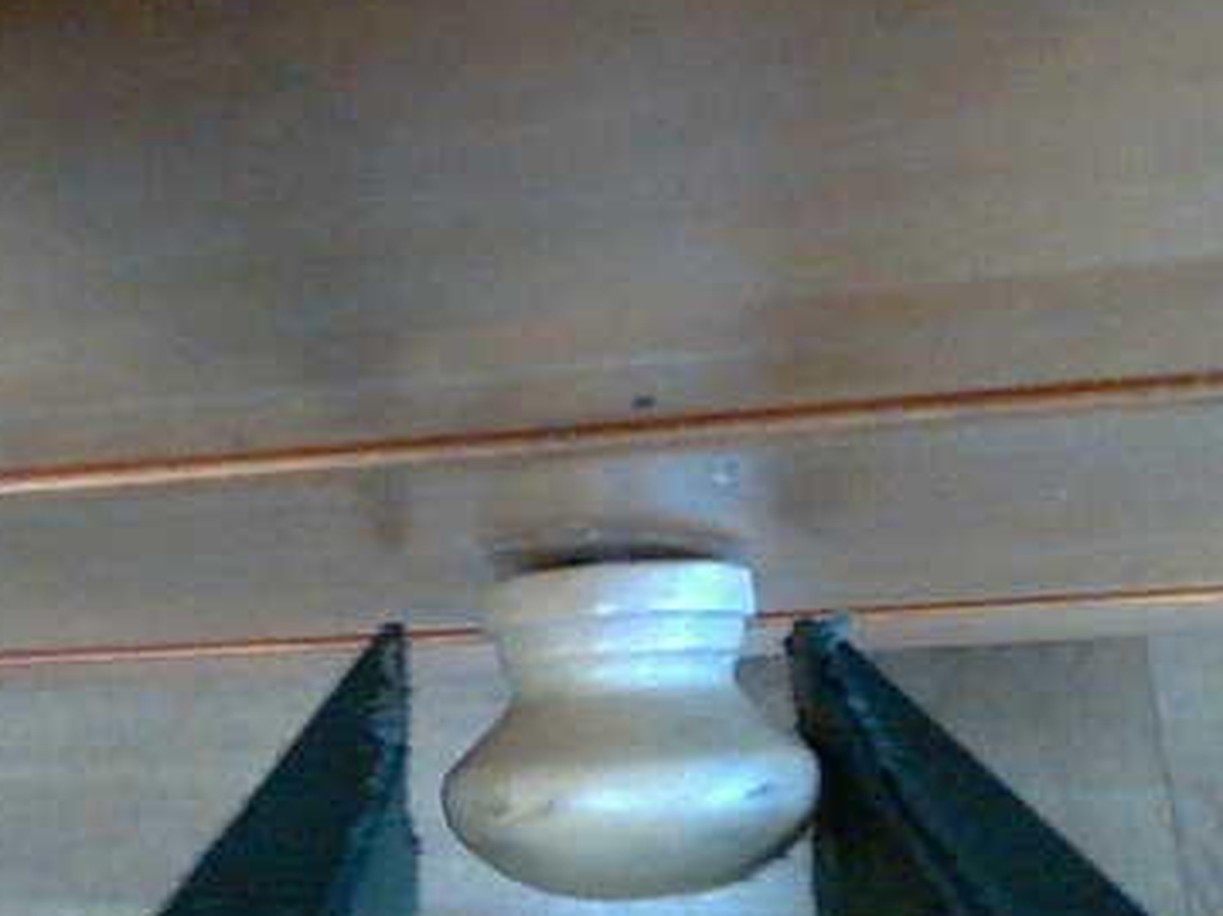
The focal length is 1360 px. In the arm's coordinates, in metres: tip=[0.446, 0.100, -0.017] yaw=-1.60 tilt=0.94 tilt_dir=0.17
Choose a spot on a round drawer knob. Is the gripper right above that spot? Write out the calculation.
Round drawer knob: at (625, 737)
Going straight down, the gripper lands at: (575, 658)
Offset right in the image ≈ 0.005 m
Offset up in the image ≈ -0.008 m
Image right, in the arm's axes = (cos(yaw), sin(yaw)) = (cos(-1.60), sin(-1.60)) = (-0.029, -1.000)
Image up, in the arm's axes = (-sin(yaw), cos(yaw)) = (1.000, -0.029)
Move = offset right × image right + offset up × image up = 0.005 × (-0.029, -1.000) + (-0.008) × (1.000, -0.029) = (-0.008, -0.005) m
Target = tip + move = (0.446, 0.100) + (-0.008, -0.005) = (0.438, 0.095) m
Distance to move = √((-0.008)² + (-0.005)²) = 0.009 m
Lined up (within 0.02 m)? 0.009 < 0.02, so yes
